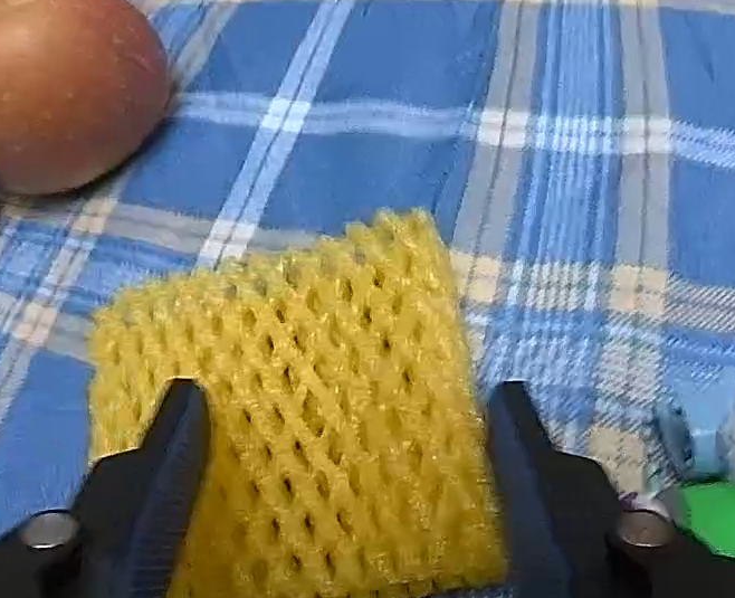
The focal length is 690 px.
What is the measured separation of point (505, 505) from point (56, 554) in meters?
0.063

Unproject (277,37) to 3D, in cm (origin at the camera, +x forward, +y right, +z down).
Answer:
(22.0, -3.0, -8.8)

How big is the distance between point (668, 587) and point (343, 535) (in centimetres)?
6.2

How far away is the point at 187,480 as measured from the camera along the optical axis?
10.2cm

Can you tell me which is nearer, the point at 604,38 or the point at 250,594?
the point at 250,594

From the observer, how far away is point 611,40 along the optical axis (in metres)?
0.184

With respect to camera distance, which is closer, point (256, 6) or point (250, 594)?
point (250, 594)

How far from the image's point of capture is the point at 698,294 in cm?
13.7

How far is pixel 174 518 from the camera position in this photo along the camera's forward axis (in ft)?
0.310

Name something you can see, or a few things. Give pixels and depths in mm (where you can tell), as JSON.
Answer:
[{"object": "yellow foam fruit net", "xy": [309, 417]}, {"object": "green scrap", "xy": [723, 518], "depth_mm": 95}]

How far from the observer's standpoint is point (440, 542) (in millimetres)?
113

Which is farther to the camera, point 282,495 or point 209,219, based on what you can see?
point 209,219

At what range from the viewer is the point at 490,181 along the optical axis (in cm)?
16.6

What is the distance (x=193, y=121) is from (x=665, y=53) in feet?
0.472

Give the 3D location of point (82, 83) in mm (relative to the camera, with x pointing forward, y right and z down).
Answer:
(168, -77, -56)

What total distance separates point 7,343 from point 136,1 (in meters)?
0.164

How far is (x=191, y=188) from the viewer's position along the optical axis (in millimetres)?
188

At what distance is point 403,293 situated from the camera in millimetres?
133
